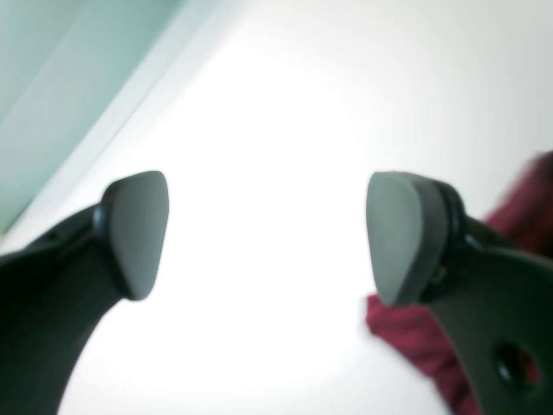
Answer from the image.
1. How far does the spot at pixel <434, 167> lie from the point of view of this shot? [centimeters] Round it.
I'd estimate 26 cm.
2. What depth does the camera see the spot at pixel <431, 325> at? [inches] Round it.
Its depth is about 9 in.
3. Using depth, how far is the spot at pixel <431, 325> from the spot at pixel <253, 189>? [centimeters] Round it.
The distance is about 20 cm.
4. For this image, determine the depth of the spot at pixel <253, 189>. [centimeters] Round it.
Maybe 33 cm.
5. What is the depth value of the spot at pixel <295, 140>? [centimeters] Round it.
Looks like 32 cm.
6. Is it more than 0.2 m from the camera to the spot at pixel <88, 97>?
yep
